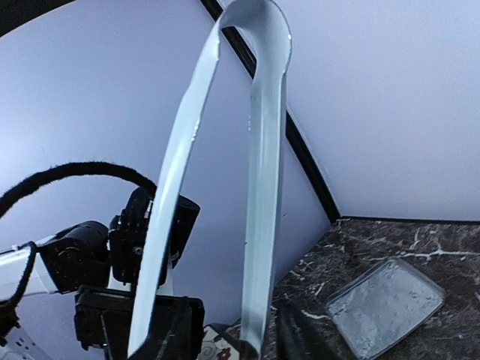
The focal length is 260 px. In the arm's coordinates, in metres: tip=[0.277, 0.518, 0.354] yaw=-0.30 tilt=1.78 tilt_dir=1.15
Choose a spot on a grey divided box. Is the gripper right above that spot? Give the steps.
Grey divided box: pixel (388, 301)
Spot straight below the gripper: below the picture
Gap right in the picture: about 0.136 m
Gap up in the picture: about 0.239 m
Picture right, in the arm's axes = (cos(yaw), sin(yaw)) = (cos(-0.30), sin(-0.30)) = (0.955, -0.296)
Picture up, in the arm's axes = (-sin(yaw), cos(yaw)) = (0.296, 0.955)
Move = gap right * picture right + gap up * picture up = 0.136 * (0.955, -0.296) + 0.239 * (0.296, 0.955) = (0.201, 0.188) m
Target = tip + move = (0.277, 0.518) + (0.201, 0.188) = (0.478, 0.706) m
Length of the move = sqrt(0.201^2 + 0.188^2) = 0.275 m
Lined up (within 0.02 m)? 0.275 >= 0.02, so no
